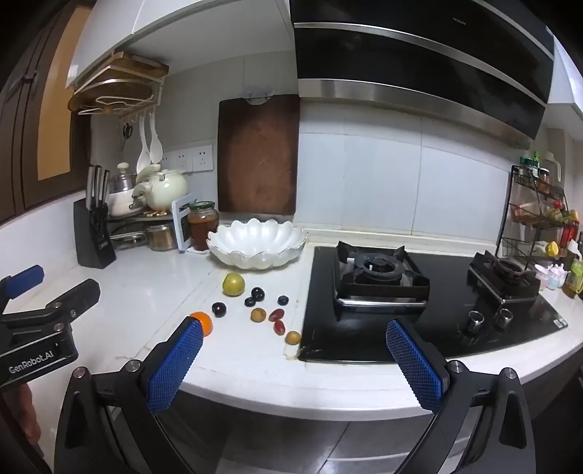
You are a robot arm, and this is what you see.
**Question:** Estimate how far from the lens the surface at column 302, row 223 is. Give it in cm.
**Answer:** 75.7

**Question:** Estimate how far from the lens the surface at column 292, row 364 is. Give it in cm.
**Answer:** 30.2

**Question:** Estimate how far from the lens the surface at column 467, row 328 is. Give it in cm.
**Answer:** 31.5

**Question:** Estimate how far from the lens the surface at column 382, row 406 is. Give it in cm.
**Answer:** 22.6

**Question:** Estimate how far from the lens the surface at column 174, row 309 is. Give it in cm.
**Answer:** 40.3

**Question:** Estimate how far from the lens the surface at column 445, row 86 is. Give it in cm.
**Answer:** 38.9

